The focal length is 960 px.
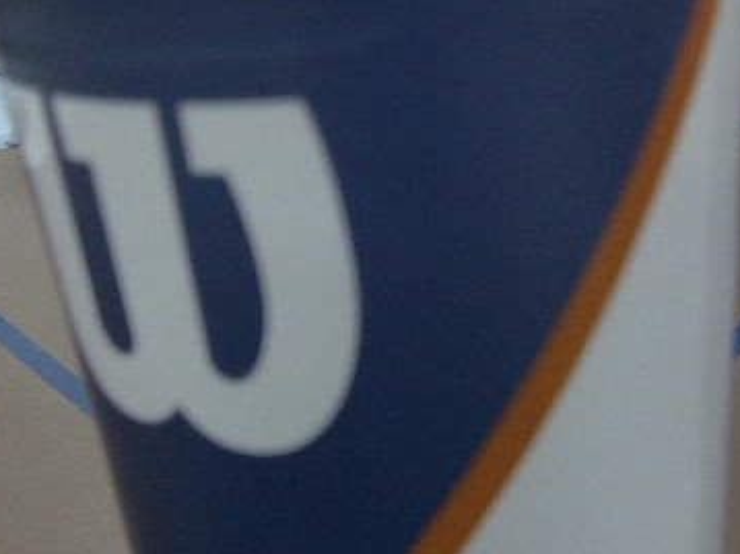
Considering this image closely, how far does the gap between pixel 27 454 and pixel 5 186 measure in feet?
0.783

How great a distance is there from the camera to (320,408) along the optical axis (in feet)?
0.375

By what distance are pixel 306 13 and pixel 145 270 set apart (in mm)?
41

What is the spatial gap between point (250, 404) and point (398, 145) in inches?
1.50

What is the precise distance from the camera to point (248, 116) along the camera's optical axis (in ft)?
0.345

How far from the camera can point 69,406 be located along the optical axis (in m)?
0.357

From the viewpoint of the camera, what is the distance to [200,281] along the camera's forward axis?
0.380 ft

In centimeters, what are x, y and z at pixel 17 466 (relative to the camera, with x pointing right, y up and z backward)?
(-12.2, -6.6, -32.9)

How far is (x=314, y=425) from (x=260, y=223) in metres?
0.025

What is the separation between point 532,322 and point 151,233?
0.049 meters

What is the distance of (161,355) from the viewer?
4.84 inches

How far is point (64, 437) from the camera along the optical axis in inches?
13.47

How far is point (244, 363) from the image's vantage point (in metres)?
0.116

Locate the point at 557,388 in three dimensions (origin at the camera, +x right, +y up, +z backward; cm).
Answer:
(2.3, -1.4, -11.9)

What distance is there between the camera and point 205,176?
113mm

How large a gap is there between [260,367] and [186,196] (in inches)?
0.90

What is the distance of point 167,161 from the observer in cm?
12.2

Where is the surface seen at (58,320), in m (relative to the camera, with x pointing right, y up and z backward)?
(-0.134, -0.019, -0.408)
